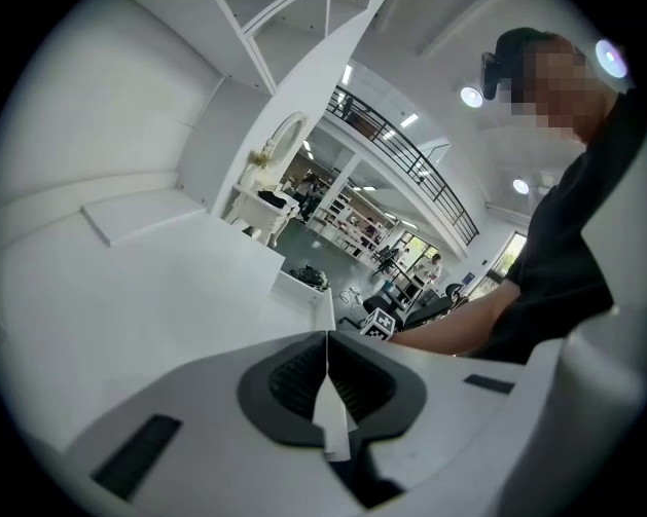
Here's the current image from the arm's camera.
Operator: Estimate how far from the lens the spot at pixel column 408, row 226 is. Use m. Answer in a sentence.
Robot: Seen from the camera, the spot at pixel column 408, row 226 lies at a depth of 4.86 m.
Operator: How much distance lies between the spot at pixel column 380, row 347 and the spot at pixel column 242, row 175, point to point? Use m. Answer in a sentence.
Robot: distance from the spot at pixel column 380, row 347 to the spot at pixel column 242, row 175 is roughly 1.34 m
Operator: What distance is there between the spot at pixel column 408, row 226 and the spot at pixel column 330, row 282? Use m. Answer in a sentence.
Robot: The distance separating the spot at pixel column 408, row 226 and the spot at pixel column 330, row 282 is roughly 3.90 m.
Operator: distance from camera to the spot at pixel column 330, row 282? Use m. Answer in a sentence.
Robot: The depth of the spot at pixel column 330, row 282 is 2.56 m.
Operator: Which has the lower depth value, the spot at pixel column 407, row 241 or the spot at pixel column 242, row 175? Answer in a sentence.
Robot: Of the spot at pixel column 407, row 241 and the spot at pixel column 242, row 175, nearest the camera position is the spot at pixel column 242, row 175.
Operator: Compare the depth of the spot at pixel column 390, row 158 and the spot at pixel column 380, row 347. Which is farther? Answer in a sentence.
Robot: In terms of distance to the camera, between the spot at pixel column 390, row 158 and the spot at pixel column 380, row 347 the larger belongs to the spot at pixel column 390, row 158.
